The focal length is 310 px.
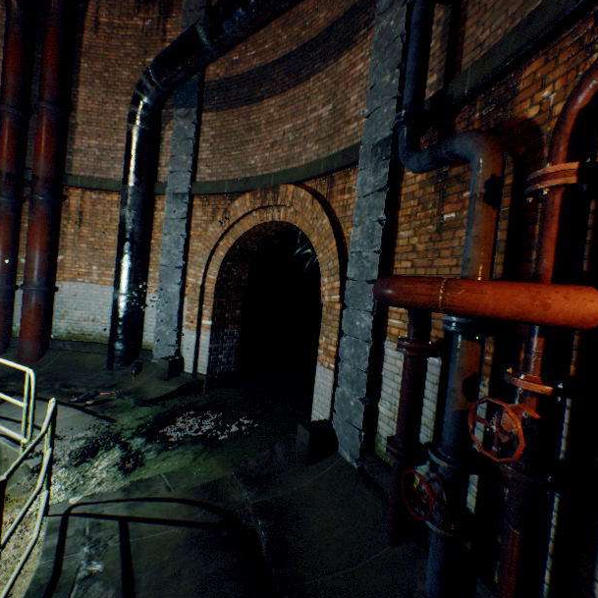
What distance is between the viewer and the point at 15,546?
5.16 m

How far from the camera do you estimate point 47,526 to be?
3.31m

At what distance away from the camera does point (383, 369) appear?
3.99 metres

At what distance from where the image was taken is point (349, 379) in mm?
4316

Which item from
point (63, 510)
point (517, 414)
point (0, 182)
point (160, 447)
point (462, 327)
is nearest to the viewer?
point (517, 414)

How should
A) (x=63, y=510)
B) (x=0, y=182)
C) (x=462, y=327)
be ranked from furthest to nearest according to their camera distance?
1. (x=0, y=182)
2. (x=63, y=510)
3. (x=462, y=327)

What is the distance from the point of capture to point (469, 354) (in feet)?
7.70

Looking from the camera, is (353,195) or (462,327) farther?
(353,195)

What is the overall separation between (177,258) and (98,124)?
421 centimetres

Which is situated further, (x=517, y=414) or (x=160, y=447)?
(x=160, y=447)

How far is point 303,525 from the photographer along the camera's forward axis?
345 centimetres

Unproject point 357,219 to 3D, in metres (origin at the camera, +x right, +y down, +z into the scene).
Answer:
(0.83, -1.12, 4.38)

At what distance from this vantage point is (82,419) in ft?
18.4

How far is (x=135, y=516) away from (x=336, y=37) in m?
7.61

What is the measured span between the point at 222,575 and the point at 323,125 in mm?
6306

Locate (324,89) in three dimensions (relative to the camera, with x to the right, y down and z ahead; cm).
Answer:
(46, -375, 555)

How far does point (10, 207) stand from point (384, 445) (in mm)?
9530

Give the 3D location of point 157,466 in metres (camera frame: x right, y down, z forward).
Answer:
(-2.13, 2.53, 4.83)

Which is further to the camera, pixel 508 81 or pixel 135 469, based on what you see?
pixel 135 469

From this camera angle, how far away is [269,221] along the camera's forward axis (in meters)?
6.59

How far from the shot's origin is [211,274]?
7494 millimetres

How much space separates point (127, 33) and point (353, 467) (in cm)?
1108

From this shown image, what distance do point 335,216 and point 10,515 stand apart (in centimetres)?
710
